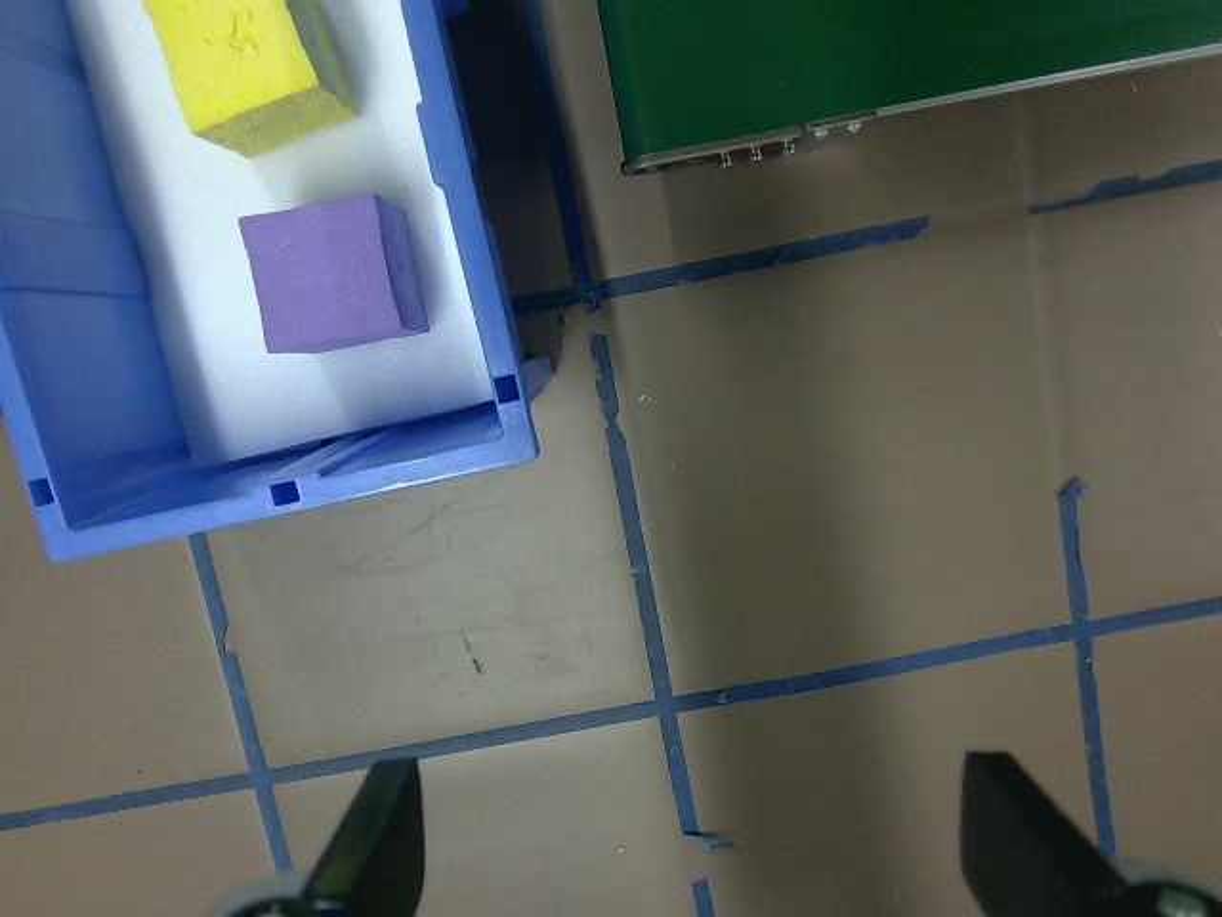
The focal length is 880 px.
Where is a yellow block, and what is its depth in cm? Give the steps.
Position in the image: (256, 75)
Opposite edges: (174, 87), (327, 32)
Apparent span = √((327 − 174)² + (87 − 32)²) = 163 px
Real span ≈ 7.3 cm
Distance = focal length × real span ÷ apparent span = 880 × 7.3 ÷ 163 = 39.4 cm
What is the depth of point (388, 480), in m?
0.354
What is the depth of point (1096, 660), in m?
0.501
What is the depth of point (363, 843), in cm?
11.6
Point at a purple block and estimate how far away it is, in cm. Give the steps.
Position in the image: (333, 266)
Opposite edges: (256, 289), (412, 259)
Apparent span = √((412 − 256)² + (289 − 259)²) = 159 px
Real span ≈ 7.3 cm
Distance = focal length × real span ÷ apparent span = 880 × 7.3 ÷ 159 = 40.4 cm
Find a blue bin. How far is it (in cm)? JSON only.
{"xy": [86, 396], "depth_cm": 39.5}
